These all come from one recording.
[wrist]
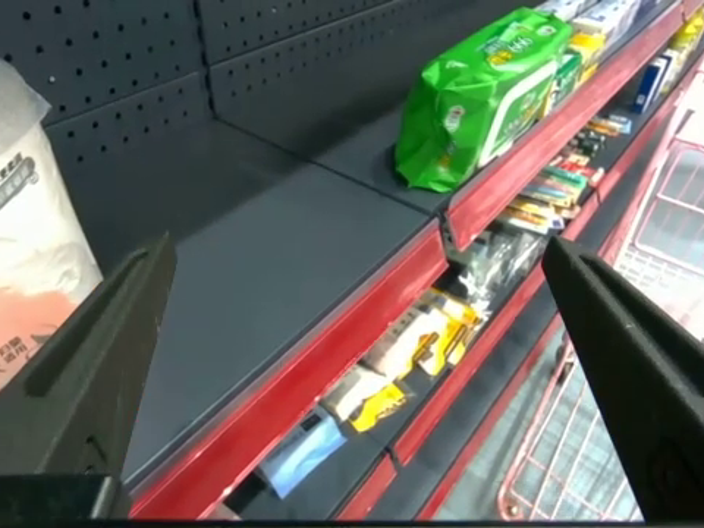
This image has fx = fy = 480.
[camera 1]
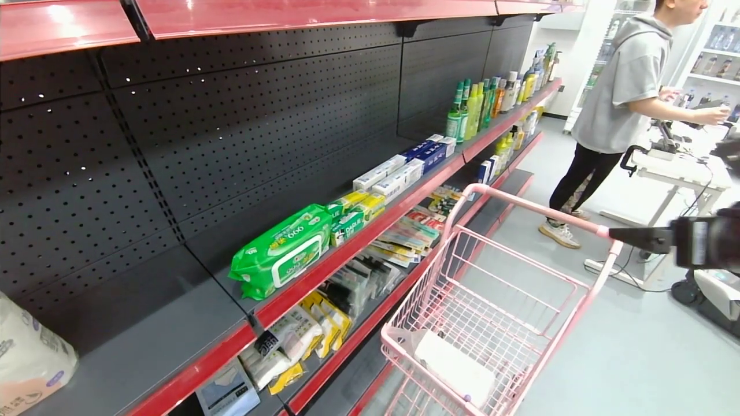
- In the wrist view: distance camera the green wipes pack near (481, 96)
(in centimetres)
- It's 36.0 cm away.
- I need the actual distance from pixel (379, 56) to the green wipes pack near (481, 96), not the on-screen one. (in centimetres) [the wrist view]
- Best guess: 36.3 cm.
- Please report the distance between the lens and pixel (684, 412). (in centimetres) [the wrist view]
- Close to 8.2 cm.
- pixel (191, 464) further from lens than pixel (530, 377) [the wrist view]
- No.
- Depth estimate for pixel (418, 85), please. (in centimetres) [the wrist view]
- Approximately 37.4 cm.
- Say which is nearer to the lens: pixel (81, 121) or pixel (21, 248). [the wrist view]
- Pixel (21, 248), by the look of it.
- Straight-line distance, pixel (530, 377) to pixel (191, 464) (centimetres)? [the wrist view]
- I'd say 118.1 cm.
